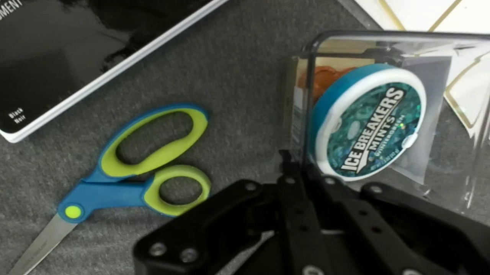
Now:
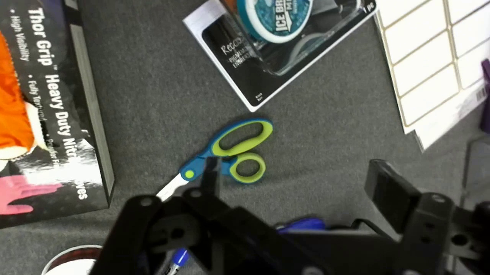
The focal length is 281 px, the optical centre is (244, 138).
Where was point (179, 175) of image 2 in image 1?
[57, 214]
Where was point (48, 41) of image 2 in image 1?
out of view
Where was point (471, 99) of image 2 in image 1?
out of view
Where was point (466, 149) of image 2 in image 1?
out of view
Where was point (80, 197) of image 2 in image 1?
out of view
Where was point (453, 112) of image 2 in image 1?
out of view
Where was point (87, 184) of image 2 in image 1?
out of view
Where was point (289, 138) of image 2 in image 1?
[248, 135]
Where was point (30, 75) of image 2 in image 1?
out of view
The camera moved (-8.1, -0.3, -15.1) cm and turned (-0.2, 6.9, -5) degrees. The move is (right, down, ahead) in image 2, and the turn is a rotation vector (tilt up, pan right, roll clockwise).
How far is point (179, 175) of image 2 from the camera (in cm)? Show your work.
In image 1: (57, 214)
Lens distortion: small
Corrected for the turn = (57, 214) rotated by (0.2, -6.9, 5) degrees = (-3, 201)
Parallax in x = -3 − 179 = -182 px
Pixels from centre = -3 − 244 = -247 px
Depth = (focal length × move right − pixels from centre × move ahead) ÷ parallax = (281 × (-8.1) − (-247) × (-15.1)) ÷ (-182) = (-2276.1 − 3729.7) ÷ (-182) = -6005.8 ÷ (-182) = 33.0 cm
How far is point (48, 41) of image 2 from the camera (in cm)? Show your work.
In image 1: out of view, so can't triangulate
Depth by eye ≈ 21.4 cm
